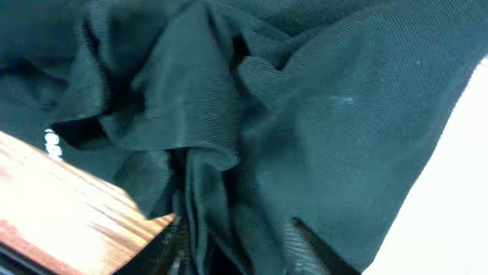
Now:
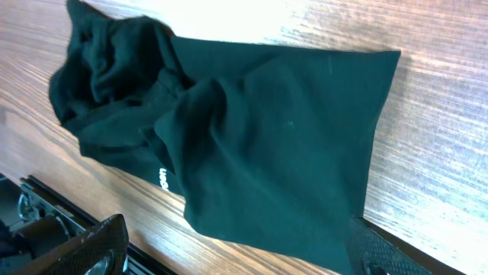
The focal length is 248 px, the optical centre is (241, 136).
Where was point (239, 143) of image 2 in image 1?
[219, 84]
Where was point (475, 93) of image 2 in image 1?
out of view
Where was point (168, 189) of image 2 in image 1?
[62, 157]
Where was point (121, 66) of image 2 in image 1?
out of view
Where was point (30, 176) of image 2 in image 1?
out of view
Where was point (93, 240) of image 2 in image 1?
on the gripper
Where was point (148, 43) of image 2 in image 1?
out of view
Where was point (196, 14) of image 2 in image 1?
out of view
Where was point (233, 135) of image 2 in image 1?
[209, 66]
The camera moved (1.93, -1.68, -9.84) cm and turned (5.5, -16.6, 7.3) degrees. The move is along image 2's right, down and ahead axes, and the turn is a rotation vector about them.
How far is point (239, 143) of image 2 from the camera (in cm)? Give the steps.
Same point in image 1: (219, 84)
Lens distortion: small
With the camera's turn undone = (219, 84) rotated by (-5.5, 16.6, -7.3) degrees = (286, 107)
Shift in x = 286 − 239 = 47 px
Pixels from centre = 286 − 241 = 45 px
Depth = (focal length × move right − pixels from centre × move ahead) ÷ shift = (248 × 1.93 − 45 × (-9.84)) ÷ 47 = (478.64 − (-442.8)) ÷ 47 = 921.44 ÷ 47 = 19.6 cm
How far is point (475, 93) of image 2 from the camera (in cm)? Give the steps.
Same point in image 1: out of view, so can't triangulate
Depth by eye ≈ 16.8 cm
